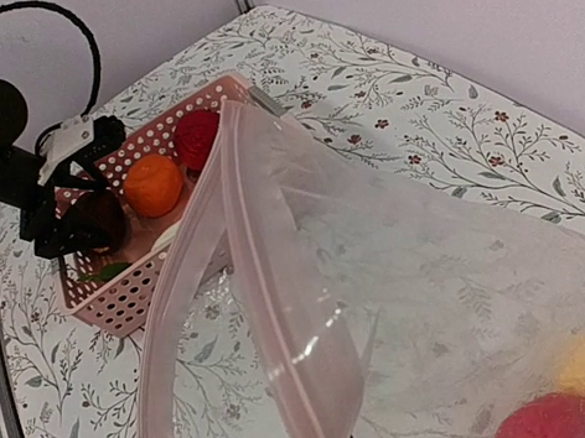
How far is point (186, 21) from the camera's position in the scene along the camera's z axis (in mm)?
829

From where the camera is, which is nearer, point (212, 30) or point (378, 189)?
point (378, 189)

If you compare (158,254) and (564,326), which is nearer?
(564,326)

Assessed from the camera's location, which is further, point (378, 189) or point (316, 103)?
point (316, 103)

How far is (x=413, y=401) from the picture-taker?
0.30m

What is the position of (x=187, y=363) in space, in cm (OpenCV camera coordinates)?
(-10.0, 13.5, 37.5)

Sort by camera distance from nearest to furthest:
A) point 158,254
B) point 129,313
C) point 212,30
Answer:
point 158,254, point 129,313, point 212,30

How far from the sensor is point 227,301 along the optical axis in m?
0.41

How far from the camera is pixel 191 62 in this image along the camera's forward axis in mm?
747

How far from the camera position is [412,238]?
14.83 inches

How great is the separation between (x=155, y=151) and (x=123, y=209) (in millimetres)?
86

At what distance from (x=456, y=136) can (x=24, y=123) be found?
434 millimetres

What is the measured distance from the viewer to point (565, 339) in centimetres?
27.6

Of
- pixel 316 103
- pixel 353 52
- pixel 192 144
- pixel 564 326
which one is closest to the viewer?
pixel 564 326

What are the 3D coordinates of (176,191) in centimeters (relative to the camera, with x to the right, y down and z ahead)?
(-13.5, -3.2, 48.1)

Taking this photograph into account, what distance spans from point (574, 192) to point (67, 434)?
0.58 m

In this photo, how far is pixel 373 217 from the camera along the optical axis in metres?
0.40

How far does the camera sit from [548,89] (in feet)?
1.37

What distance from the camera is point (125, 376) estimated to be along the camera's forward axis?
0.39 meters

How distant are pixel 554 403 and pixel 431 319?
0.13 metres

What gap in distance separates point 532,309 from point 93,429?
16.77 inches

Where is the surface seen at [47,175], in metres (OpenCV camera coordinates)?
(-0.233, -0.042, 0.355)

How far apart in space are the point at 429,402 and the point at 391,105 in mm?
360
